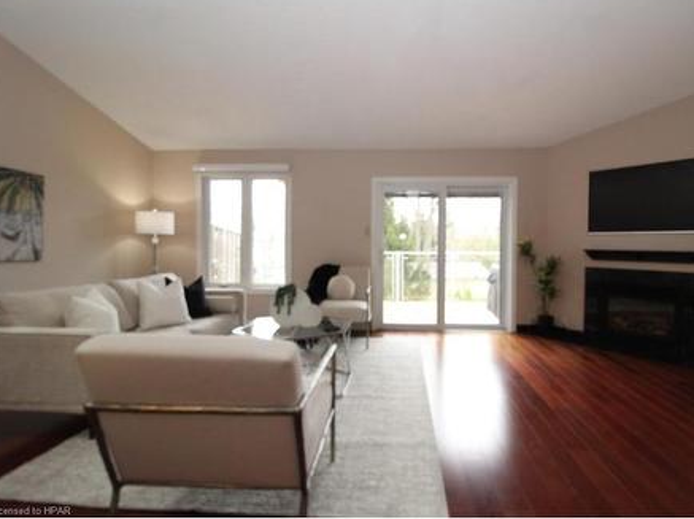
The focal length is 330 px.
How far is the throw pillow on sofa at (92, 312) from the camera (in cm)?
216.8
